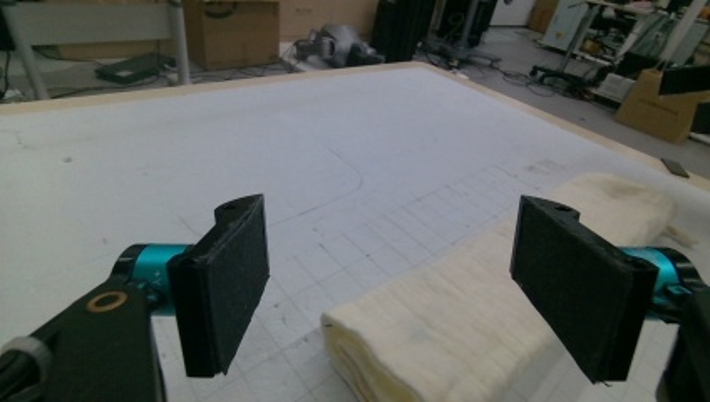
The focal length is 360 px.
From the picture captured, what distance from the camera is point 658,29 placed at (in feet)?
9.185

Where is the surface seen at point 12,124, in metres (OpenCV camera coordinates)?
(-0.277, -0.062, 0.292)

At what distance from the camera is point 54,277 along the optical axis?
0.186 m

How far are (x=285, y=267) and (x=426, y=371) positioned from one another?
10.6 cm

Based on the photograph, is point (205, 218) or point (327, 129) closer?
point (205, 218)

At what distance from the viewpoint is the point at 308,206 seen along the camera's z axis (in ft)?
0.868

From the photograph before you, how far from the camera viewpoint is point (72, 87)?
174.3cm

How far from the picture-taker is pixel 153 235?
0.721ft

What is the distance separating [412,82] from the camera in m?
0.538

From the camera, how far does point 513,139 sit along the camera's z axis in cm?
42.5

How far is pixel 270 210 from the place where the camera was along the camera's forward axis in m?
0.255

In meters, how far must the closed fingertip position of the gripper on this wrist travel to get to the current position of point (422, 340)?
0.070

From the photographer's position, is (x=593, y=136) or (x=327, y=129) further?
(x=593, y=136)

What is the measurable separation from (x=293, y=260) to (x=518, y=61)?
12.680ft

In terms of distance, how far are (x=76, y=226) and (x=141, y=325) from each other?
0.207m

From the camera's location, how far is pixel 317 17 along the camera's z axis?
9.233ft

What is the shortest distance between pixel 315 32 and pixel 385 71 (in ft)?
7.310

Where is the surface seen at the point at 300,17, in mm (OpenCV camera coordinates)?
(-412, -1380, 2722)

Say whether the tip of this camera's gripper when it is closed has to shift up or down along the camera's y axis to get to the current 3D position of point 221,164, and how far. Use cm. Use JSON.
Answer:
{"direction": "up", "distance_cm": 3.6}

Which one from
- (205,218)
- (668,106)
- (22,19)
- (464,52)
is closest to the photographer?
(205,218)

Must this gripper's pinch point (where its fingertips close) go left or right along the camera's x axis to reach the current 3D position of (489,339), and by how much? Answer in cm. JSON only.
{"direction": "right", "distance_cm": 5.1}

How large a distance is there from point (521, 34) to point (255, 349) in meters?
5.323

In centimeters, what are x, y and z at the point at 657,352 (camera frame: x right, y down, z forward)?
(17.3, 8.7, 20.7)

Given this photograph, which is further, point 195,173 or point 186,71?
point 186,71

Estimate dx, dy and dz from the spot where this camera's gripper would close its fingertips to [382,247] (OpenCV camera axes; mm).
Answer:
(9, 23, 129)

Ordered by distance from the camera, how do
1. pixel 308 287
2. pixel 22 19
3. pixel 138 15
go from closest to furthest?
pixel 308 287 → pixel 22 19 → pixel 138 15

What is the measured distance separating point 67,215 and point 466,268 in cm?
24.1
